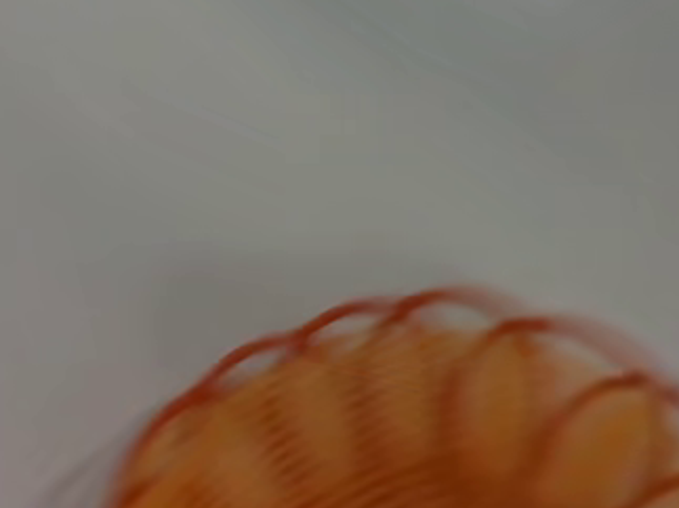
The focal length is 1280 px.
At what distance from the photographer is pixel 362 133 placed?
43.1 centimetres

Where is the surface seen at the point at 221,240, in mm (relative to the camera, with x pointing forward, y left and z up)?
(383, 35, 4)

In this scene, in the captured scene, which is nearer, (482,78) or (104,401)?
(104,401)

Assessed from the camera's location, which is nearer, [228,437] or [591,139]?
[228,437]

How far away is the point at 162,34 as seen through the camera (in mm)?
426

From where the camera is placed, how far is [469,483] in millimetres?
361

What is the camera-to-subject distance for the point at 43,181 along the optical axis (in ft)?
1.22

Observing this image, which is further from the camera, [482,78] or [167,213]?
[482,78]

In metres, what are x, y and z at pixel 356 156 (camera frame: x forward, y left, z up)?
(0.423, -0.006, 0.032)

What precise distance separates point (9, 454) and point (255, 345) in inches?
3.01

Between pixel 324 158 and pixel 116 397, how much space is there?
118 millimetres

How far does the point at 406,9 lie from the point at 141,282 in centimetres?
17.2

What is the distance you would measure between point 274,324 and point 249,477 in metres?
0.05

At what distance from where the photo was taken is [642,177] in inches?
18.33

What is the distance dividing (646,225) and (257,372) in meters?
0.17

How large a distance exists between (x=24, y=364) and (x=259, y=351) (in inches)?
2.60

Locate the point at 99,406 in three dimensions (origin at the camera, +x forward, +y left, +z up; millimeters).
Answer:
(336, 63, -40)

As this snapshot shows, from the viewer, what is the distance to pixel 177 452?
1.099 feet

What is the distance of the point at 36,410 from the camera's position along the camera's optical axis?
329 mm

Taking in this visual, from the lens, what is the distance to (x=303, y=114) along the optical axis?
426 millimetres

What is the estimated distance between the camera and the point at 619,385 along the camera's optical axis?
39.7 cm
